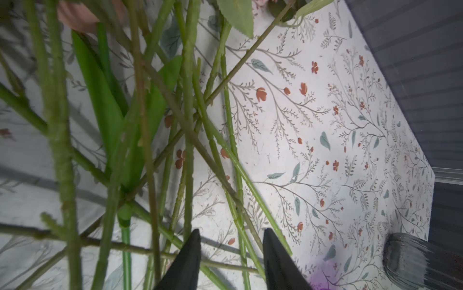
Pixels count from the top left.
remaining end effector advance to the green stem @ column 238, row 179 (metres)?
0.07 m more.
